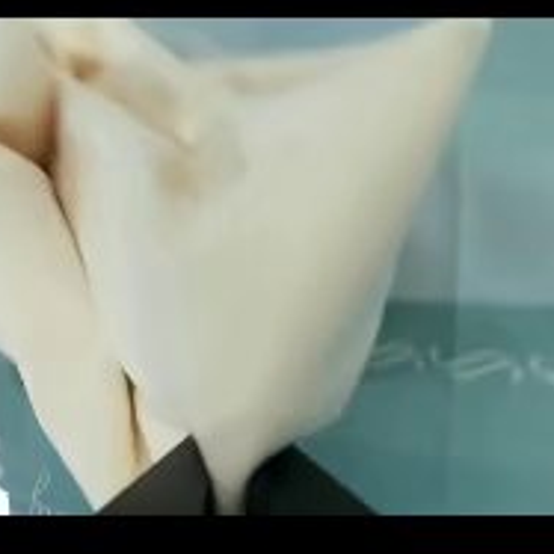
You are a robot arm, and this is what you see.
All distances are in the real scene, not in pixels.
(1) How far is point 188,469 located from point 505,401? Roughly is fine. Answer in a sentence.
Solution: Point 188,469 and point 505,401 sit about 11 cm from each other.
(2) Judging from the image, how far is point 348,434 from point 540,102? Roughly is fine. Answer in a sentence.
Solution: The actual distance between point 348,434 and point 540,102 is close to 13 cm.
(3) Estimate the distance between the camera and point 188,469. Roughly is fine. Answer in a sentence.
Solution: The distance between the lens and point 188,469 is 15 cm.
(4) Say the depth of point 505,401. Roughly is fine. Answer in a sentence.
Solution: The distance from the camera to point 505,401 comes out to 22 cm.
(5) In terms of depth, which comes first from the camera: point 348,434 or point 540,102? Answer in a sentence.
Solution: In this photo, of point 348,434 and point 540,102, the one closer to the camera is point 540,102.
